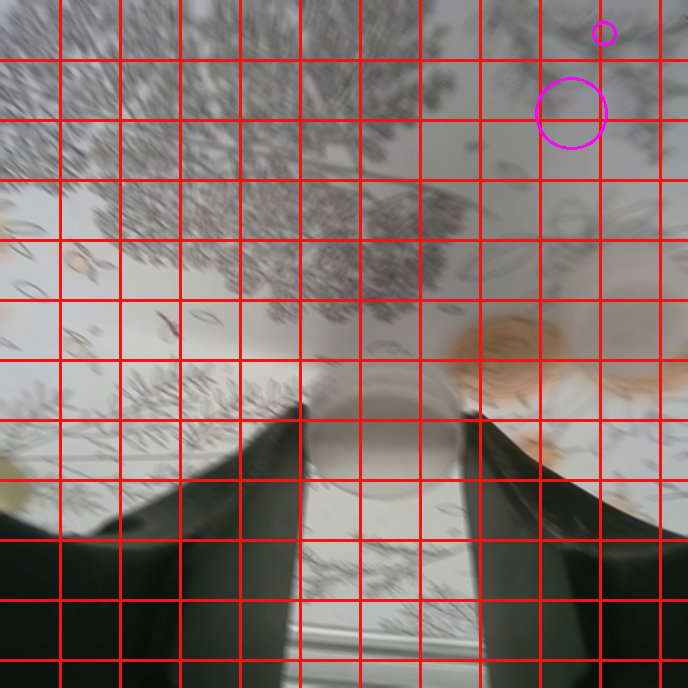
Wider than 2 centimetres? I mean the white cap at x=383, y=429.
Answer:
Yes.
